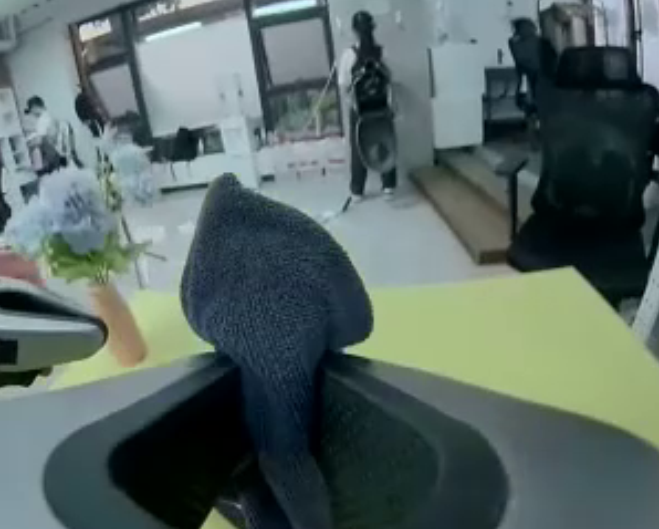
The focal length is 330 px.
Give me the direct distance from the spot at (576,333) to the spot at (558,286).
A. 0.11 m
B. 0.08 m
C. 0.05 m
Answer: A
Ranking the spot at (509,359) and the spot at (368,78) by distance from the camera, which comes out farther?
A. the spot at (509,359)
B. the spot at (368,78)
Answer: B
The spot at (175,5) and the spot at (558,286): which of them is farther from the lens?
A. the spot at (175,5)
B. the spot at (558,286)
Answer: A
